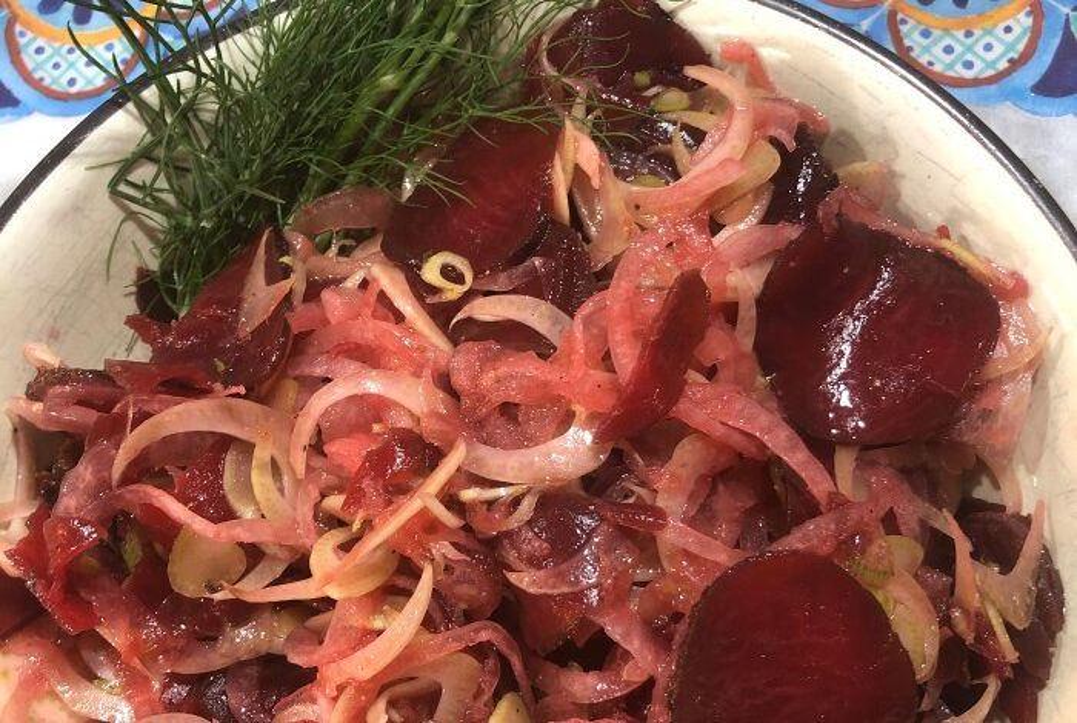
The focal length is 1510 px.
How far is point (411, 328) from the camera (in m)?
0.356
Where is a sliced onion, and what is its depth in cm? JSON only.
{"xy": [191, 519], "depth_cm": 33.3}
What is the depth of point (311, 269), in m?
0.370
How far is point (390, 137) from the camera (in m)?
0.380
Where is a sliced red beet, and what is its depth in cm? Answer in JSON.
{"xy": [870, 336], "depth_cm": 34.0}
